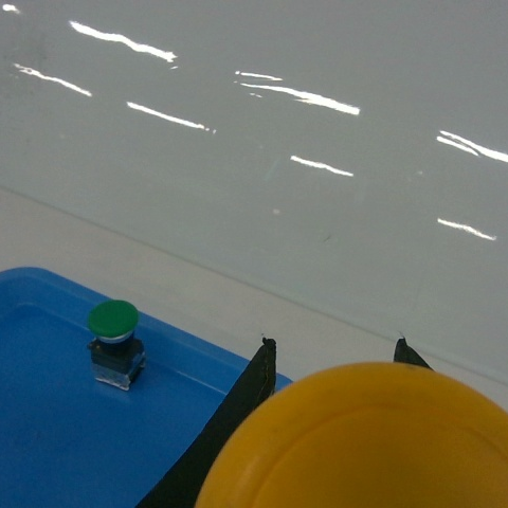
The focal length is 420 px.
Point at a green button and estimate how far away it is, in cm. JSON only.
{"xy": [112, 318], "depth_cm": 32.7}
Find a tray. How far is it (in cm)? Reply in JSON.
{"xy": [42, 434], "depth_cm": 32.2}
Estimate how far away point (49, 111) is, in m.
0.540
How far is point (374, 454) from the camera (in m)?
0.061
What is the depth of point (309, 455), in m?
0.062
